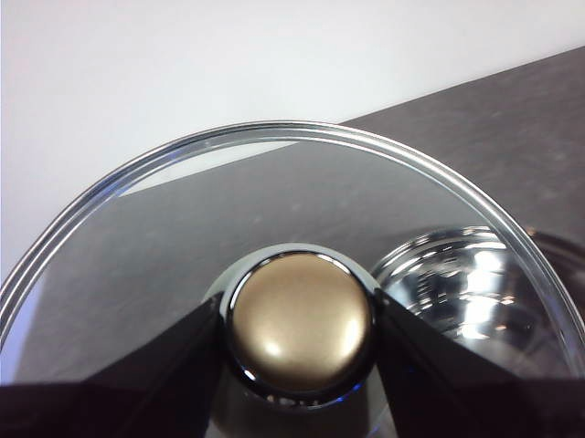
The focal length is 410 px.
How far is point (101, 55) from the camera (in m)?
0.664
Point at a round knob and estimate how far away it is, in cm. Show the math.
Position in the image: (302, 317)
Opposite edges: (231, 323), (370, 323)
Apparent size = 370 - 231 = 139 px
Actual size: about 3.5 cm
Distance = focal length * actual size / apparent size = 410 * 3.5 / 139 = 10.3 cm
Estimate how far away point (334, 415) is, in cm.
10.5
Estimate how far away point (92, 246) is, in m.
0.751
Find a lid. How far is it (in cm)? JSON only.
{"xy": [132, 255], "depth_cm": 70.7}
